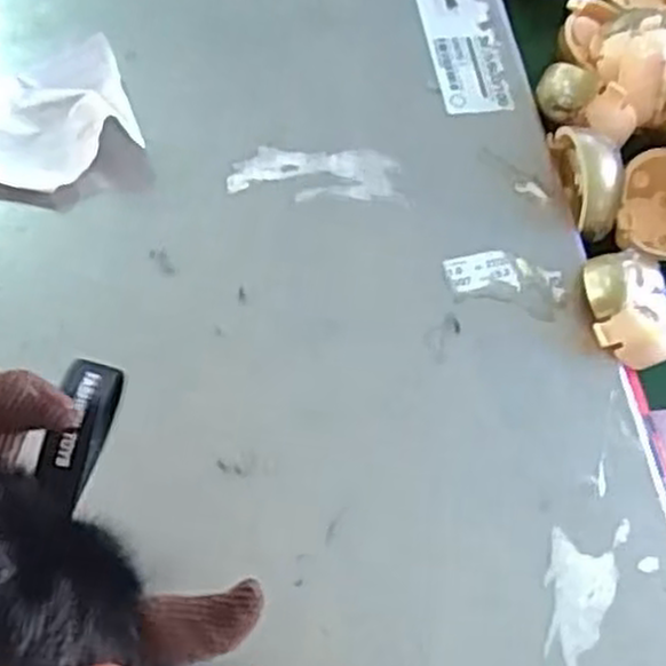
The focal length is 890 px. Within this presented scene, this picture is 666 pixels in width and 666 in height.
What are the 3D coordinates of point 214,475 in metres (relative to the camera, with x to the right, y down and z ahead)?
(-0.039, 0.047, 0.298)

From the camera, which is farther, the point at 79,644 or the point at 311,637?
the point at 311,637

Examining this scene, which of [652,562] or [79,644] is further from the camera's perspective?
[652,562]

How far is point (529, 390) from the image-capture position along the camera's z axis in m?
0.324

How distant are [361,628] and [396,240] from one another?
0.469 feet

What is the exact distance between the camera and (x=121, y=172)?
35.2cm

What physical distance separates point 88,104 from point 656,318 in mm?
231

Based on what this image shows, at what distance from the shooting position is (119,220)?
33.8 cm

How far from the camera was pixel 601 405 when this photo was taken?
326 mm

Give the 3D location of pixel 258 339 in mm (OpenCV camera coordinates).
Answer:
(-27, 2, 324)

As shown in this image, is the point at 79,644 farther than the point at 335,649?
No

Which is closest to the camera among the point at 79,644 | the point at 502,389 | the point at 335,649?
the point at 79,644

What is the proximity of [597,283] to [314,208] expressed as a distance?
0.375 feet

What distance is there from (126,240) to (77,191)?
3.3 cm

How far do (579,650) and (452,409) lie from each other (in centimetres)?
8.8

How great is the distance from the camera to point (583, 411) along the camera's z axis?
12.74 inches

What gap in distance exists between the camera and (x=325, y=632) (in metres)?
0.285

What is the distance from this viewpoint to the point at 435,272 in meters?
0.339

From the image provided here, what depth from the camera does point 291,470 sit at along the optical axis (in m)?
0.302

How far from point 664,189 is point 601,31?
0.083 metres

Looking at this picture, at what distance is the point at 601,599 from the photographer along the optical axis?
11.76 inches

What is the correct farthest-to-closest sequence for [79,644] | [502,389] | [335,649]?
[502,389] > [335,649] > [79,644]

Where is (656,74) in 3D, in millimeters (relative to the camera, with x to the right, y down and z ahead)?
(138, -111, 372)
